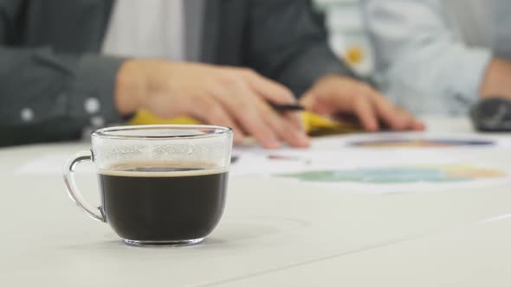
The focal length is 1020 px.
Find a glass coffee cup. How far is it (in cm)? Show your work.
Pixel: (157, 181)
Endpoints: (65, 182), (226, 179)
Apparent size = √((226 − 65)² + (182 − 179)²) = 161 px
Actual size ≈ 9.8 cm
Depth = focal length × actual size / apparent size = 1020 × 9.8 / 161 = 62.1 cm
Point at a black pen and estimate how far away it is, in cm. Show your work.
Pixel: (287, 107)
Endpoints: (271, 106), (304, 108)
Apparent size = √((304 − 271)² + (108 − 106)²) = 33 px
Actual size ≈ 3.4 cm
Depth = focal length × actual size / apparent size = 1020 × 3.4 / 33 = 105.1 cm
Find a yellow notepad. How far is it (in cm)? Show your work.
Pixel: (307, 117)
Endpoints: (132, 119), (359, 128)
Apparent size = √((359 − 132)² + (128 − 119)²) = 227 px
Actual size ≈ 27.1 cm
Depth = focal length × actual size / apparent size = 1020 × 27.1 / 227 = 121.8 cm
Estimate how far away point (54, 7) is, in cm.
141.9
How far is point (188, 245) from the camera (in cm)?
62.8
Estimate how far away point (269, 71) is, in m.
1.654
